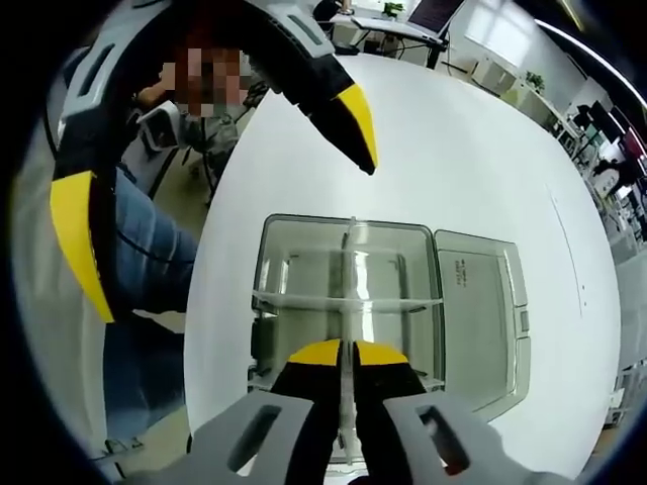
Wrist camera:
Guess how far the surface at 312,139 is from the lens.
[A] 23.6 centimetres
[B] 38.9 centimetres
[A]
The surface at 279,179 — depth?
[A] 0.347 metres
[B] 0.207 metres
[B]
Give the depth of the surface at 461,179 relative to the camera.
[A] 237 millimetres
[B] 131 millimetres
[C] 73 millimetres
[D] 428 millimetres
[A]
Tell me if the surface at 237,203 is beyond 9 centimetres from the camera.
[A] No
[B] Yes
[B]
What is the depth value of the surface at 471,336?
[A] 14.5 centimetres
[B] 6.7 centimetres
[A]
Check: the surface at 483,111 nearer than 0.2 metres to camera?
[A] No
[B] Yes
[A]
